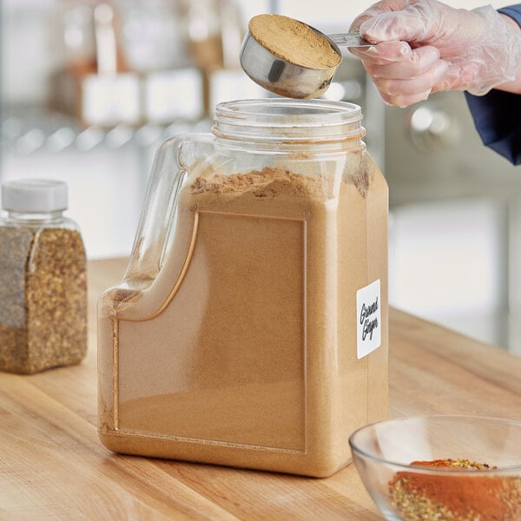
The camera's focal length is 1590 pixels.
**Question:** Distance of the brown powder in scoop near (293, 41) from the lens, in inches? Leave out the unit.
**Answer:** 43.0

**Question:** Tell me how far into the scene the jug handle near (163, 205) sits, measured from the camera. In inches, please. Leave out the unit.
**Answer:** 44.0

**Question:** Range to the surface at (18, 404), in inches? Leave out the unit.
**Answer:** 47.7

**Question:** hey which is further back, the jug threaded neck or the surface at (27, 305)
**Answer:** surface at (27, 305)

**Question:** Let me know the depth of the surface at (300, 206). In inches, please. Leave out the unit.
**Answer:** 40.8

